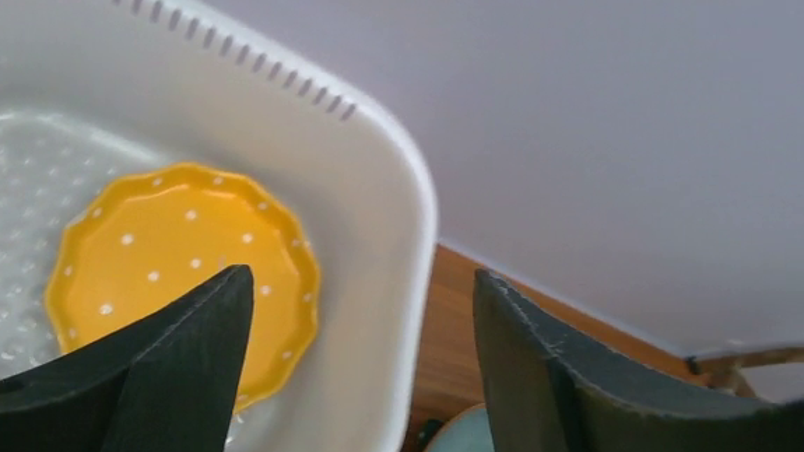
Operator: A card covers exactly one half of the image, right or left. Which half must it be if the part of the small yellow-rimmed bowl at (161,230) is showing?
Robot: right
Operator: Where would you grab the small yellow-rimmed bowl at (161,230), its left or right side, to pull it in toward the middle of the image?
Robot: right
